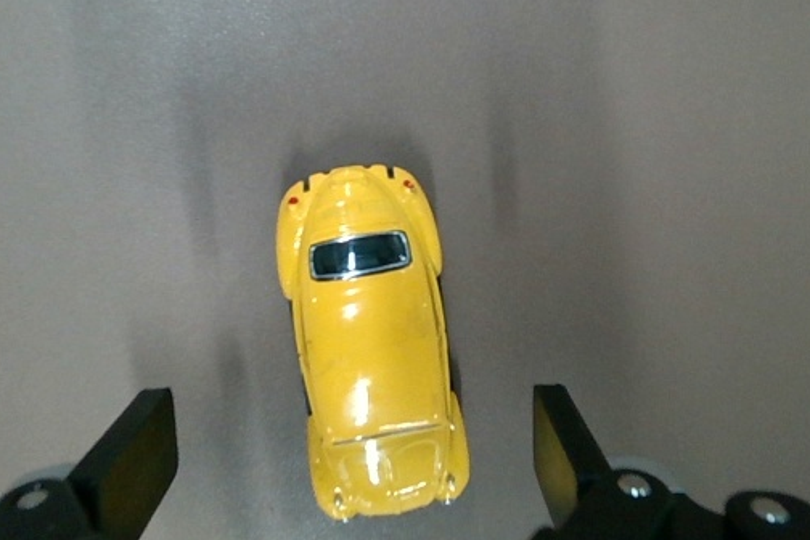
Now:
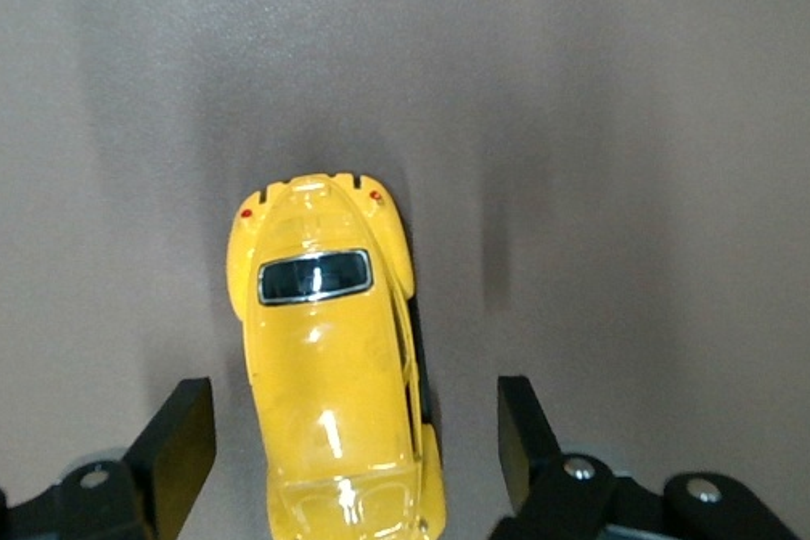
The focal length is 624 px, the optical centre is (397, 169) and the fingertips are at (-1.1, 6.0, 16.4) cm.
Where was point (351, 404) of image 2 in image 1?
[394, 367]
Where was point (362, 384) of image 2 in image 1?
[403, 349]
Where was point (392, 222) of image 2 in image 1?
[424, 207]
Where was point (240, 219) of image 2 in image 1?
[286, 206]
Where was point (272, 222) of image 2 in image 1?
[318, 208]
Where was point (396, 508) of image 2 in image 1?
[428, 463]
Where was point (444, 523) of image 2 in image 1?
[467, 477]
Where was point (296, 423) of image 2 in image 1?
[343, 385]
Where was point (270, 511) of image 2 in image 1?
[313, 470]
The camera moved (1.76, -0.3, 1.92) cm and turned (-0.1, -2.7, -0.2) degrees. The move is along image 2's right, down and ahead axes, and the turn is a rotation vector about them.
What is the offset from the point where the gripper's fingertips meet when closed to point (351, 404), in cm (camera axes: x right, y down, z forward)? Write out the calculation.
In image 1: (394, 367)
Lens distortion: small
Without the rotation = (394, 367) rotated by (0.1, 2.7, 0.2) degrees = (423, 366)
Disparity in x = 423 - 351 = 72 px
Pixels from centre = 423 - 397 = 26 px
Depth = (focal length · move right - pixels from centre · move ahead) / disparity = (624 · 1.76 - 26 · 1.92) / 72 = (1098.24 - 49.92) / 72 = 1048.32 / 72 = 14.6 cm
Right of the camera = (x - centre x) · depth / focal length = (351 - 397) · 14.6 / 624 = -1.1 cm
Down from the camera = (y - centre y) · depth / focal length = (404 - 169) · 14.6 / 624 = 5.5 cm
From the fingertips = (right, down, depth) - fingertips = (-1.1, 5.5, 14.6) - (-1.1, 6.0, 16.4) = (0.0, -0.5, -1.8) cm
Between the fingers? yes
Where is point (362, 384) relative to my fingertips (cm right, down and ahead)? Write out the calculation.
In image 1: (403, 349)
Lens distortion: small
Without the rotation = (403, 349) rotated by (0.1, 2.7, 0.2) degrees = (432, 348)
Disparity in x = 432 - 362 = 70 px
Pixels from centre = 432 - 397 = 35 px
Depth = (focal length · move right - pixels from centre · move ahead) / disparity = (624 · 1.76 - 35 · 1.92) / 70 = (1098.24 - 67.2) / 70 = 1031.04 / 70 = 14.7 cm
Right of the camera = (x - centre x) · depth / focal length = (362 - 397) · 14.7 / 624 = -0.8 cm
Down from the camera = (y - centre y) · depth / focal length = (384 - 169) · 14.7 / 624 = 5.1 cm
From the fingertips = (right, down, depth) - fingertips = (-0.8, 5.1, 14.7) - (-1.1, 6.0, 16.4) = (0.3, -0.9, -1.7) cm
Between the fingers? maybe
